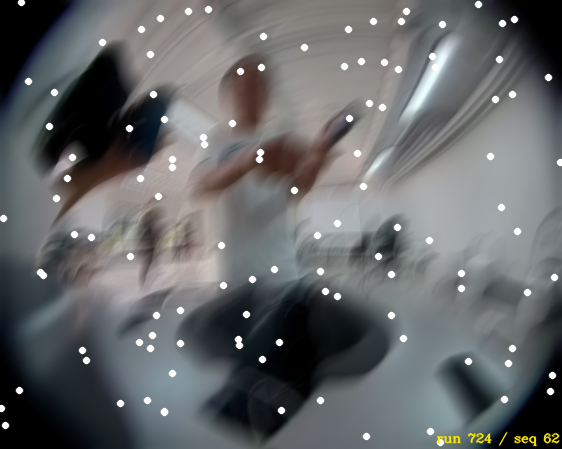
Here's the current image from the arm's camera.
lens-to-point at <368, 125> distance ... 1.92 metres
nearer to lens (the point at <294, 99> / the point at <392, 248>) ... the point at <294, 99>
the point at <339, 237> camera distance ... 2.23 metres
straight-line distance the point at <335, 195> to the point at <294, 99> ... 1.73 metres
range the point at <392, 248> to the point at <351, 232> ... 1.53 metres
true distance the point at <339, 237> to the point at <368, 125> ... 2.19 metres
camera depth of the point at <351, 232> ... 2.18 metres
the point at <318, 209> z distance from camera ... 2.40 metres
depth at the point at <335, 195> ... 2.33 metres
